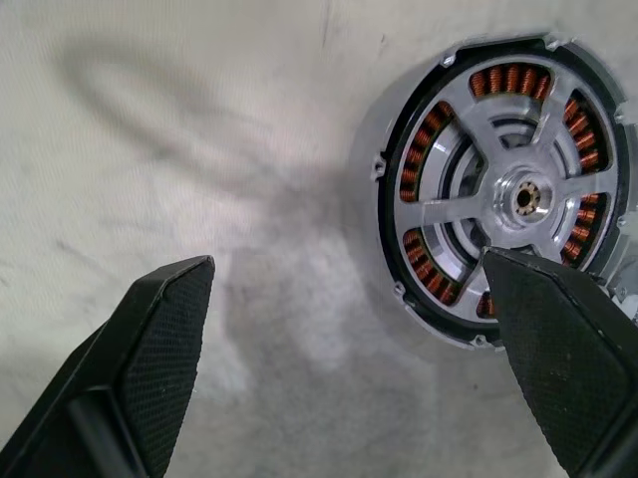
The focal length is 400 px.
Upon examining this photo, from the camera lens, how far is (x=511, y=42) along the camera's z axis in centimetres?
12.2

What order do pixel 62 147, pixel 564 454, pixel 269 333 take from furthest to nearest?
pixel 269 333 → pixel 62 147 → pixel 564 454

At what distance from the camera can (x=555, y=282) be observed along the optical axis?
0.243ft

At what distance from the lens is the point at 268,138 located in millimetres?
134

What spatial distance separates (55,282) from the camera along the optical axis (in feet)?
0.405

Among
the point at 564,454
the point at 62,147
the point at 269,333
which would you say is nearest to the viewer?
the point at 564,454

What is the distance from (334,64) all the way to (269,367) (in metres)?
0.110

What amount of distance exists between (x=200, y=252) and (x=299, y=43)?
78 mm

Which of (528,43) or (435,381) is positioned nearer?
(528,43)

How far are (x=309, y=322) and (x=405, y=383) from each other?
50 millimetres

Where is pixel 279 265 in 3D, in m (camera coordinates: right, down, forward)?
(-0.012, 0.010, 0.140)

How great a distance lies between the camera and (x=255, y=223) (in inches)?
5.37

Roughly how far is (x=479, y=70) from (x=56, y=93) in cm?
13.0

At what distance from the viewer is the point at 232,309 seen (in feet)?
0.453

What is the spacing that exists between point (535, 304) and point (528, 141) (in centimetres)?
7.3

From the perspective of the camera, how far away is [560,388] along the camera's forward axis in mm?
71

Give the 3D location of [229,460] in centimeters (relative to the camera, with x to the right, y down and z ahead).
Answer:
(-3.1, 8.3, 14.4)

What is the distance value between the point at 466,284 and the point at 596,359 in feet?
0.238

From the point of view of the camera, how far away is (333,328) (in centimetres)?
14.8

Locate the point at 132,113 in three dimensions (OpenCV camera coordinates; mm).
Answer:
(-57, -39, 122)

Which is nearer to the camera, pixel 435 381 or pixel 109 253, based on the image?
pixel 109 253

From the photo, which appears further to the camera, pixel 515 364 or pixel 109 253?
pixel 109 253

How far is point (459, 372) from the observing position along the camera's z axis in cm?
16.4
